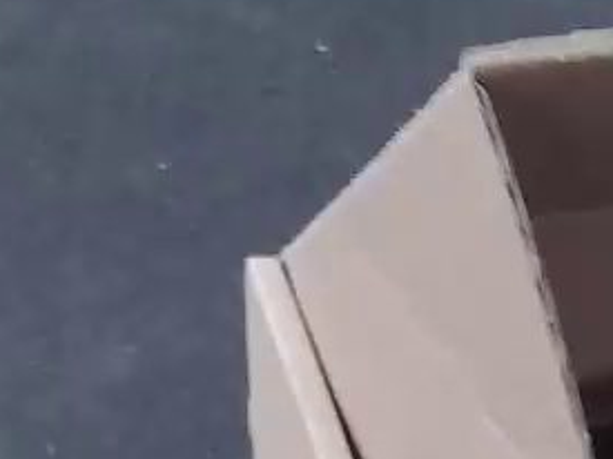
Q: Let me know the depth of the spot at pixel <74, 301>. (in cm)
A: 33.3 centimeters
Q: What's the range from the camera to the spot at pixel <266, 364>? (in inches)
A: 9.4 inches
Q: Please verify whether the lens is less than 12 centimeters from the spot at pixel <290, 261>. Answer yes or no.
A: No
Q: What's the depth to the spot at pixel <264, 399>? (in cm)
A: 24.9 centimeters
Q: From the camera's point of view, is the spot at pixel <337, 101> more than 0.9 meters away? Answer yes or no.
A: No
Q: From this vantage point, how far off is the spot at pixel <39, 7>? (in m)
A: 0.413 meters
